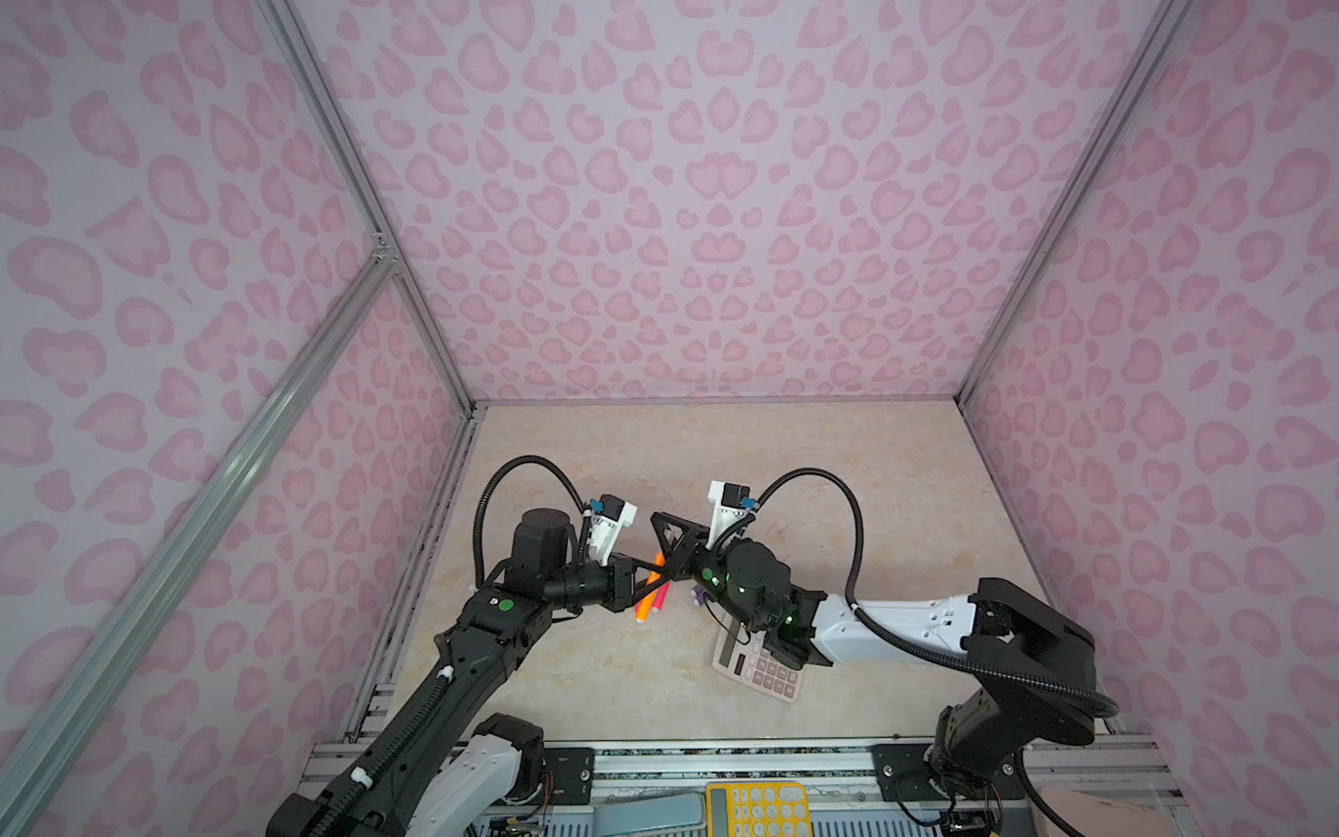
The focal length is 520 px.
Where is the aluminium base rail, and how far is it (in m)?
(563, 770), 0.749 m
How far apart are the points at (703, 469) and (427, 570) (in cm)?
57.2
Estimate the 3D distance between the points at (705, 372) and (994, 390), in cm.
64.6
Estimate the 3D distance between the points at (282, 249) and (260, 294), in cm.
8.4
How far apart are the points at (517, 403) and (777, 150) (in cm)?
78.5
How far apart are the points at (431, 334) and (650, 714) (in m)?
0.849
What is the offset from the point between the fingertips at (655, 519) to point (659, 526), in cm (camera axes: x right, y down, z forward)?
0.6, 1.0, -0.2
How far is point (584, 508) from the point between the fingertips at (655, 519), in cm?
11.7
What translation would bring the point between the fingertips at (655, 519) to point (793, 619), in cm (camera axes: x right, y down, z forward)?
17.5, 10.2, -13.1
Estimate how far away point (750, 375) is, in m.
1.216
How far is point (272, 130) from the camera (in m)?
0.710
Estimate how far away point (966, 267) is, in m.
1.012
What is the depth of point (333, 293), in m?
0.833
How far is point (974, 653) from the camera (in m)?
0.450
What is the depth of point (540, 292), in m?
1.049
